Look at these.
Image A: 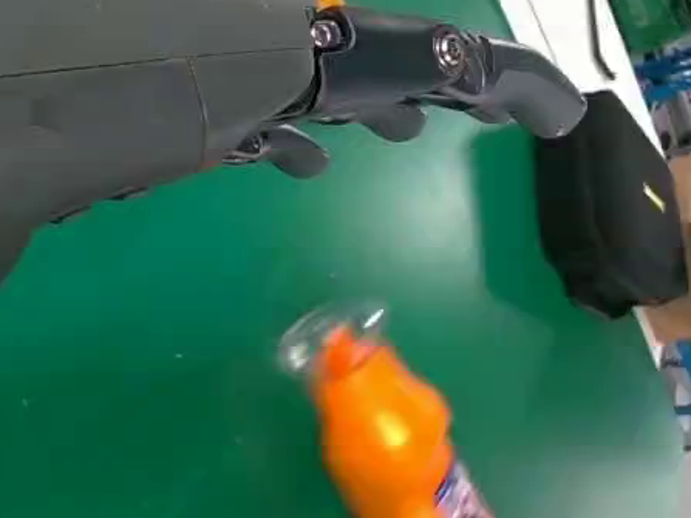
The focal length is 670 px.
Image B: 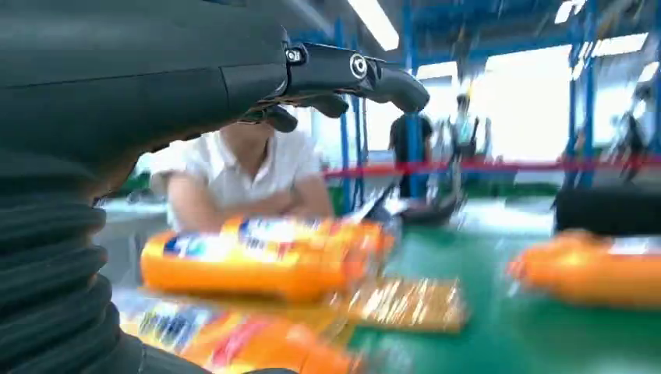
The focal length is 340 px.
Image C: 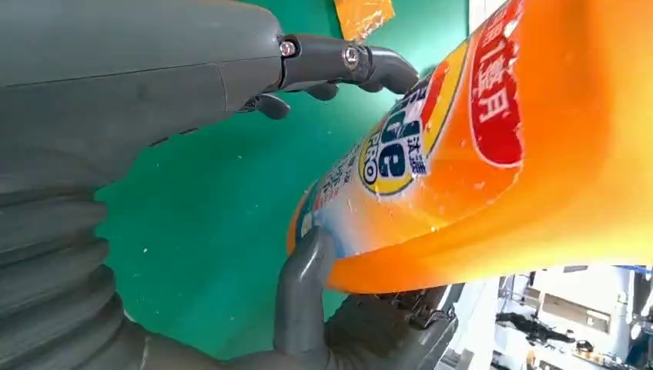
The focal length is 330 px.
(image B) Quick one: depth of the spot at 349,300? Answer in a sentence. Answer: The spot at 349,300 sits about 384 millimeters away.
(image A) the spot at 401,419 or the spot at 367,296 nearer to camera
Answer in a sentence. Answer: The closer one is the spot at 401,419.
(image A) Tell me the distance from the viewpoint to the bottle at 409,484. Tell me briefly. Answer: Close to 353 millimeters.
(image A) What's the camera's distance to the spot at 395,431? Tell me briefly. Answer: About 357 millimeters.
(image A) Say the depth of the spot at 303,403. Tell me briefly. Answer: Looks like 398 millimeters.
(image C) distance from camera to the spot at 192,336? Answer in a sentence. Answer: It's about 298 millimeters away.
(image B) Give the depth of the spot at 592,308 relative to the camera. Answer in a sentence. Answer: It's 335 millimeters away.
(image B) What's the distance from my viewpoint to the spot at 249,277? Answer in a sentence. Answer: Its depth is about 391 millimeters.
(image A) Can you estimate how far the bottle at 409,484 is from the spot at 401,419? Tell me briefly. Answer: 35 millimeters or so.
